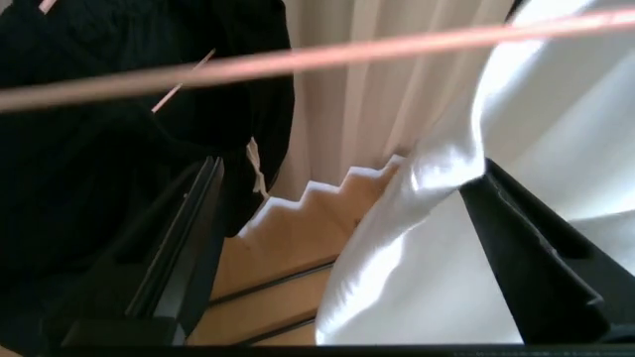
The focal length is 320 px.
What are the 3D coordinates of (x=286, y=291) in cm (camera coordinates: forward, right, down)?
(118.9, -10.6, 41.7)

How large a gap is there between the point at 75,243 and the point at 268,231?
3.571 ft

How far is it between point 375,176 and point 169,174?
125.6cm

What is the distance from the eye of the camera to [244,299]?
117.4cm

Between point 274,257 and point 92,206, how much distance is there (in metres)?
1.050

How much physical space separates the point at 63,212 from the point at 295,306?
3.340 ft

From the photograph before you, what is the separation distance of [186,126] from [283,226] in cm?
101.2

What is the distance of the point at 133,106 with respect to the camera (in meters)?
0.252

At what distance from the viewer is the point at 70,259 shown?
0.861 feet

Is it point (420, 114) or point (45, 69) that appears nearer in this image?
point (45, 69)

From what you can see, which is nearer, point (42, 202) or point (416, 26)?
point (42, 202)

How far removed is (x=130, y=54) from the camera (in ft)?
0.958

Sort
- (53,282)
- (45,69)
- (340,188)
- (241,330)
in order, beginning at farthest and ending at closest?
1. (340,188)
2. (241,330)
3. (53,282)
4. (45,69)

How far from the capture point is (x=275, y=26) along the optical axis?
0.400 m

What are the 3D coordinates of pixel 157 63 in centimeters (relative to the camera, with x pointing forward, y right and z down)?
(32.3, -15.8, -11.5)

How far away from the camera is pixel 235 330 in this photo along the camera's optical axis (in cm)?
111.3

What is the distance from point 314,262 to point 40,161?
1.100m

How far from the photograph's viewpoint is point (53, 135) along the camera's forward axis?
0.728 ft

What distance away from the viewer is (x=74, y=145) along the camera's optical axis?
23.4cm

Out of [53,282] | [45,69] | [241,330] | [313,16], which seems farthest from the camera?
[241,330]

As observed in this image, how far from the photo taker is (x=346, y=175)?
140.9cm

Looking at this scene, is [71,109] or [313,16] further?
[313,16]

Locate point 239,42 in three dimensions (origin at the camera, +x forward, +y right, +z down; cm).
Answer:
(35.8, -8.4, -15.2)
